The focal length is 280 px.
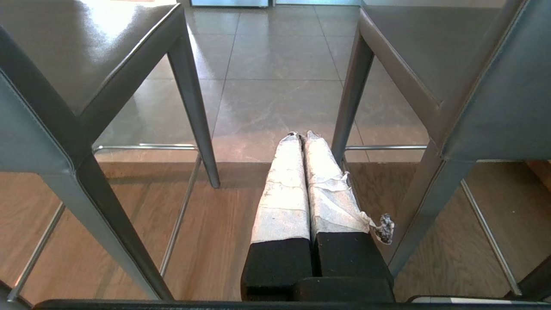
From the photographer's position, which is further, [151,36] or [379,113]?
[379,113]

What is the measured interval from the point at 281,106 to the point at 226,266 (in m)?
0.75

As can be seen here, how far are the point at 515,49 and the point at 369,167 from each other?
0.81 meters

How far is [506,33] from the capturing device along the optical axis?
0.21 metres

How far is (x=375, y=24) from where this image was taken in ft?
1.64

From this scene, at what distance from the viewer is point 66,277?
2.356 ft

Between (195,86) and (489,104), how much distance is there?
544 millimetres

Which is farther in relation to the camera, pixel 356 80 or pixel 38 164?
pixel 356 80

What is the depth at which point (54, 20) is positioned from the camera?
44.8 centimetres

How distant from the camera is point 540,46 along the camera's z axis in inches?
8.34

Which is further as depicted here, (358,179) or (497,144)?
(358,179)

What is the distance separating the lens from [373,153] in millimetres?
1058

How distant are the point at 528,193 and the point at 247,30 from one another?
1712mm

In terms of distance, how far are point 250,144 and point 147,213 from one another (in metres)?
0.43

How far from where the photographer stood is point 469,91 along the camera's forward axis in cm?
25.3

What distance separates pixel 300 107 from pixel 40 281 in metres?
1.05

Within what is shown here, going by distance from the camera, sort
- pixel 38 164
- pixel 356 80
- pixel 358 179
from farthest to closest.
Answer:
pixel 358 179 > pixel 356 80 > pixel 38 164

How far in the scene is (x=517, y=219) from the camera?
0.86m

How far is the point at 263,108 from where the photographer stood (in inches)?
49.29

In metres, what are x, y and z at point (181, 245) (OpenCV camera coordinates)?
(-0.266, 0.244, 0.787)

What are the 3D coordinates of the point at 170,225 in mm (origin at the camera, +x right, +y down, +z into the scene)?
(-311, 198, 825)

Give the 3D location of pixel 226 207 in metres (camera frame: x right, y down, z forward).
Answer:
(-0.155, 0.151, 0.878)

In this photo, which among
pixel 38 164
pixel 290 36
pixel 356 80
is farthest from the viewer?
pixel 290 36
